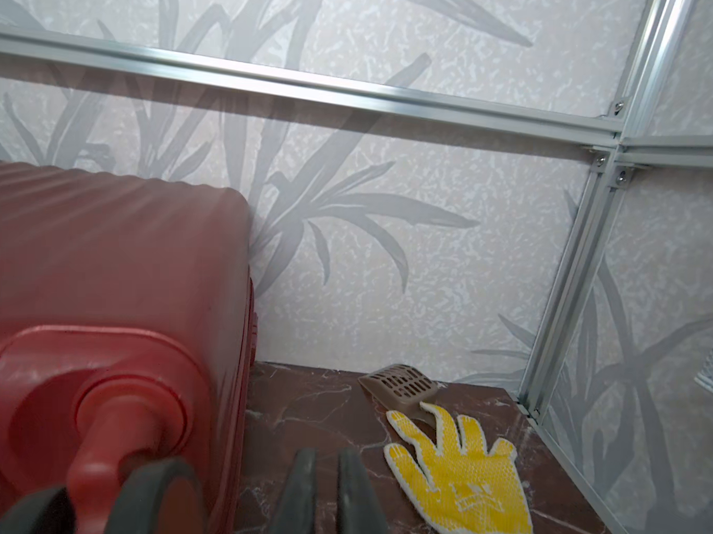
Input: For alignment with the suitcase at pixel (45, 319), is a rightward move of the end effector required? Return a boolean.
Output: false
Input: For alignment with the suitcase, how much vertical motion in the tool frame does the gripper need (inches)? Use a full sentence.
Output: The tool-frame vertical offset from the gripper line to the suitcase comes out to 0.2 inches up.
